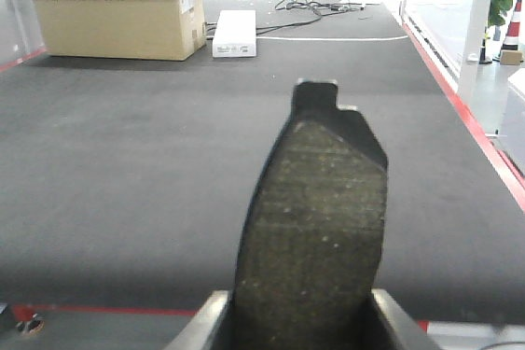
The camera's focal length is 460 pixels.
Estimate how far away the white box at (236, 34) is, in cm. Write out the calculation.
Physical size ≈ 13.6 cm
Endpoints: (214, 34), (255, 34)
Size in pixels = 255 - 214 = 41 px
Distance from the camera = focal length * physical size / size in pixels = 460 * 13.6 / 41 = 152.6 cm
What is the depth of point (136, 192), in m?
0.75
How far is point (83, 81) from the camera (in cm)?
126.1
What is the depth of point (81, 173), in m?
0.81
